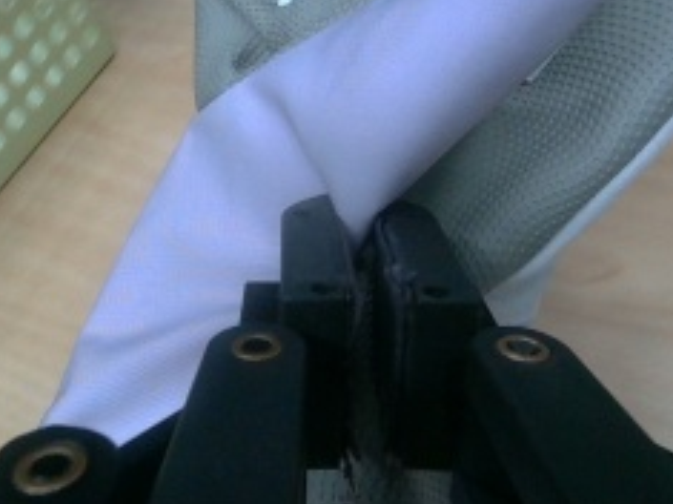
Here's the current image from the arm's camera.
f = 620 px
State how much farther from the camera pixel x=93, y=279 is than pixel x=459, y=204. (Unit: millimetres) Roughly is fine. Tell me briefly.
My estimate is 136 mm.
State how much farther from the camera pixel x=611, y=376 is than pixel x=236, y=264. (Unit: millimetres) Roughly is fine. Tell me briefly.
My estimate is 92 mm.
State how much farther from the camera pixel x=488, y=190 is than pixel x=436, y=276. (Unit: millimetres) Roughly is fine. Tell me briefly.
My estimate is 34 mm.
What depth does the camera see pixel x=428, y=164 at in millimetres? Roughly is fine. Tell me briefly.
It's roughly 102 mm from the lens.
